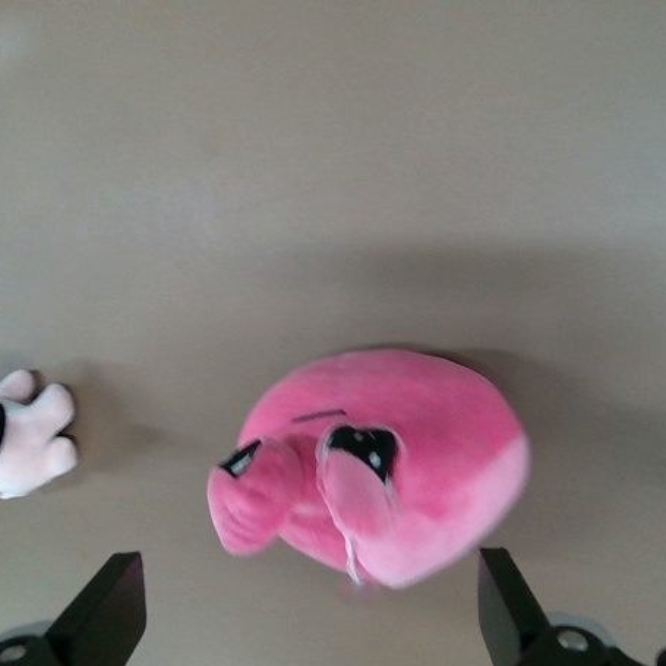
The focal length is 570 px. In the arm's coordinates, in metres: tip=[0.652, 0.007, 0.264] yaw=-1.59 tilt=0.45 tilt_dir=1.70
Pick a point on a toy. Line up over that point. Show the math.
Toy: at (379, 460)
Where the gripper would land: (452, 415)
Gap right in the picture ≈ -0.015 m
Gap up in the picture ≈ -0.005 m
Picture right, in the arm's axes = (cos(yaw), sin(yaw)) = (cos(-1.59), sin(-1.59)) = (-0.019, -1.000)
Picture up, in the arm's axes = (-sin(yaw), cos(yaw)) = (1.000, -0.019)
Move = gap right × picture right + gap up × picture up = -0.015 × (-0.019, -1.000) + (-0.005) × (1.000, -0.019) = (-0.005, 0.015) m
Goal = tip + move = (0.652, 0.007) + (-0.005, 0.015) = (0.647, 0.022) m
Distance to move = √((-0.005)² + 0.015²) = 0.016 m
Already lined up (within 0.02 m)? 0.016 < 0.02, so yes
